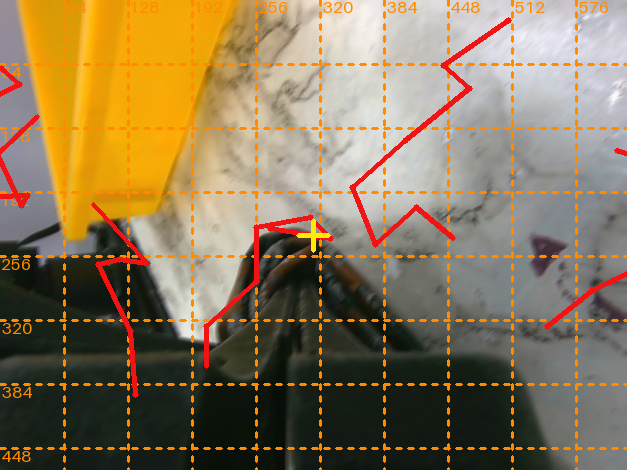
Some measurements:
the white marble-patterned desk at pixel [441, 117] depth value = 0.11 m
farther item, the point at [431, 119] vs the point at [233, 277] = the point at [233, 277]
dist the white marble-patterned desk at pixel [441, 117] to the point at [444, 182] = 0.02 m
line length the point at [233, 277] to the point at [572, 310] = 0.16 m
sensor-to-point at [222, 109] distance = 0.20 m
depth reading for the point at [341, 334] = 0.09 m
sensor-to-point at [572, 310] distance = 0.08 m
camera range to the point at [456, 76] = 0.10 m
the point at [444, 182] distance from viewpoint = 0.11 m
